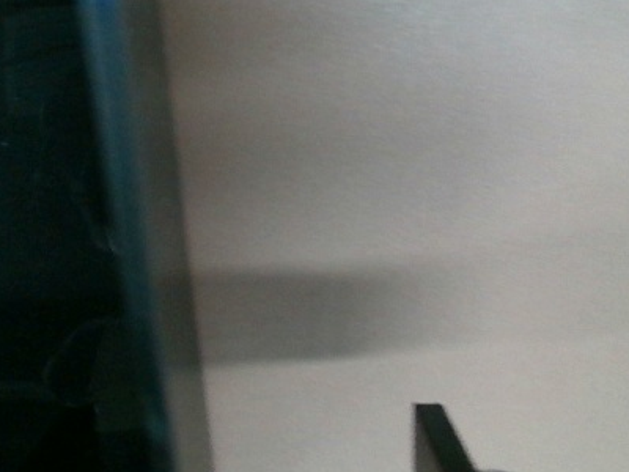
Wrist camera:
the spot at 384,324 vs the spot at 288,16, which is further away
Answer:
spot at 384,324
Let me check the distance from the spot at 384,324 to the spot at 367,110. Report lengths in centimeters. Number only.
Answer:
7.5
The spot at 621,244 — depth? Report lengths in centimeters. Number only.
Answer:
21.0
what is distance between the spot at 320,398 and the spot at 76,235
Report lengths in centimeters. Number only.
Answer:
10.3
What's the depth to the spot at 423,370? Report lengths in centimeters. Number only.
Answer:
22.3
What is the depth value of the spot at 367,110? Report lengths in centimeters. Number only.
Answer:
18.4
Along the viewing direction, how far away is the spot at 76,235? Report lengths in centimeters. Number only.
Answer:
18.3
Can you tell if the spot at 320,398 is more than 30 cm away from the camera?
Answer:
No
